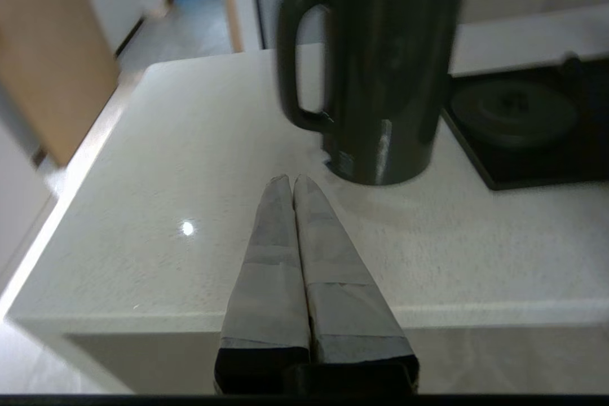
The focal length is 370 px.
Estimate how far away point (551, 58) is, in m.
0.60
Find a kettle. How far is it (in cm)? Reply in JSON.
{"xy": [388, 35], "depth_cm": 33.0}
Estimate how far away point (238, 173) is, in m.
0.52
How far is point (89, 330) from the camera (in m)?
0.40
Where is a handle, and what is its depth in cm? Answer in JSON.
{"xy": [316, 122], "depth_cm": 41.4}
